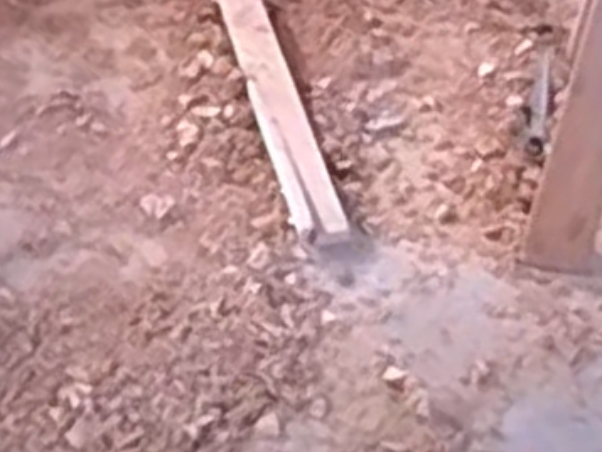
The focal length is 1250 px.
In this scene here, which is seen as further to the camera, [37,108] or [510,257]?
[37,108]

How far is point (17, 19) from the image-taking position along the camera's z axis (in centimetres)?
145.7

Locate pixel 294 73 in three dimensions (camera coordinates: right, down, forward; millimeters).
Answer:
(-7, -160, 1312)

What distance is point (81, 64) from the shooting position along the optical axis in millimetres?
1386

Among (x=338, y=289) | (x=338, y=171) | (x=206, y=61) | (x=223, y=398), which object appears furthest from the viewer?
(x=206, y=61)

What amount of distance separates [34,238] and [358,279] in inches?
11.49

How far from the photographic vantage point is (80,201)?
1.190m

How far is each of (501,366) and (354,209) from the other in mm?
229

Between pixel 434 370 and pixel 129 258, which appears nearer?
pixel 434 370

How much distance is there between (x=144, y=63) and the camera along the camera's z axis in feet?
4.511

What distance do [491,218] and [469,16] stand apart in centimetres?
36.7

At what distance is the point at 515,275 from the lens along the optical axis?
1083 mm

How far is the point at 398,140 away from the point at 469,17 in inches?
10.30

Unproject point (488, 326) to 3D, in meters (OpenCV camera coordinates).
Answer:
(0.155, 0.083, 1.037)

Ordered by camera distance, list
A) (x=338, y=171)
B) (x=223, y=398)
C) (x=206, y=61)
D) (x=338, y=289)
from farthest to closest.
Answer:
(x=206, y=61) > (x=338, y=171) > (x=338, y=289) > (x=223, y=398)

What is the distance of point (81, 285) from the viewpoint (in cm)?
109.2

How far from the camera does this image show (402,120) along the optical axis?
1.265 meters

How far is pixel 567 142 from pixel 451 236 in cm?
16.1

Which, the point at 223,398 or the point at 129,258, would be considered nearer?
the point at 223,398

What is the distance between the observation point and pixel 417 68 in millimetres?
1352

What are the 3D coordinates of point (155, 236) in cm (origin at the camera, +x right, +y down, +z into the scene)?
(-12.8, 0.9, 114.0)

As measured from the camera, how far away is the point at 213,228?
45.05 inches

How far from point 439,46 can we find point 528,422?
553 mm
